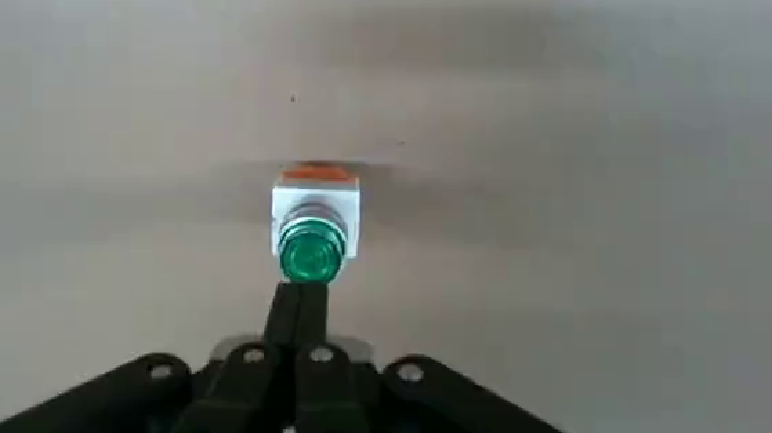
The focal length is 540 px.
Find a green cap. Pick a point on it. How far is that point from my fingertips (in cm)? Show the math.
Where the fingertips would meet: pixel (304, 312), depth ≈ 15.6 cm
Green cap: pixel (312, 242), depth ≈ 19.9 cm
Ahead = object depth - fingertip depth = 19.9 - 15.6 = 4.3 cm
Right of the fingertips ≈ 0.1 cm
Down from the fingertips ≈ -1.2 cm
Straight-line distance = √(ahead² + right² + down²) = √(4.3² + 0.1² + (-1.2)²) = 4.5 cm
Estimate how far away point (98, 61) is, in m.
0.252
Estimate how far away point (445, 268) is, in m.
0.275
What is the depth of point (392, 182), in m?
0.264
